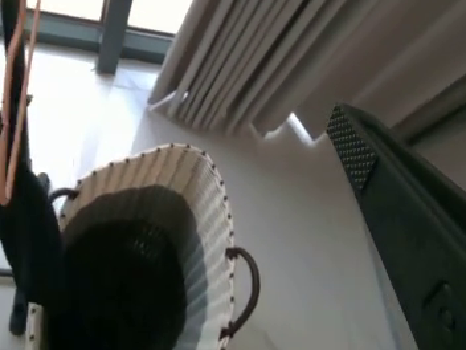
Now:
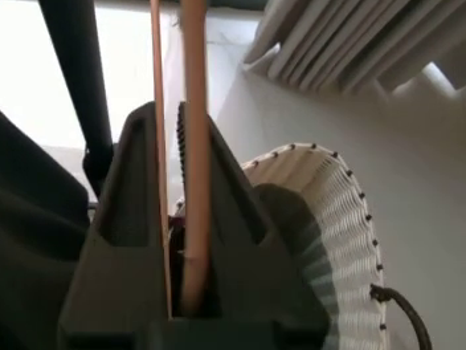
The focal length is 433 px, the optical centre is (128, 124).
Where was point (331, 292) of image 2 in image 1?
[204, 272]
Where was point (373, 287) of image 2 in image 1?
[227, 249]
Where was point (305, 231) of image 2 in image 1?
[185, 225]
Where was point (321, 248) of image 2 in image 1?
[197, 237]
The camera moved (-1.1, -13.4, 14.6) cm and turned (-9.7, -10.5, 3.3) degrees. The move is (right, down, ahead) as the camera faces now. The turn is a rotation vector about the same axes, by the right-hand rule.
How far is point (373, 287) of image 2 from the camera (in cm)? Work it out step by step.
Match in image 1: (227, 249)
Lens distortion: small
Corrected for the turn = (227, 249) rotated by (9.7, 10.5, -3.3) degrees = (316, 169)
Disparity in y = 169 - 287 = -118 px
Pixels from centre = 169 - 124 = 45 px
Depth = (focal length * move down - pixels from centre * move ahead) / disparity = (433 * (-13.4) - 45 * 14.6) / (-118) = (-5802.2 - 657) / (-118) = -6459.2 / (-118) = 54.7 cm
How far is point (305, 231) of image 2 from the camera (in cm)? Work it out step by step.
Match in image 1: (185, 225)
Lens distortion: small
Corrected for the turn = (185, 225) rotated by (9.7, 10.5, -3.3) degrees = (270, 147)
Disparity in y = 147 - 231 = -84 px
Pixels from centre = 147 - 124 = 23 px
Depth = (focal length * move down - pixels from centre * move ahead) / disparity = (433 * (-13.4) - 23 * 14.6) / (-84) = (-5802.2 - 335.8) / (-84) = -6138 / (-84) = 73.1 cm
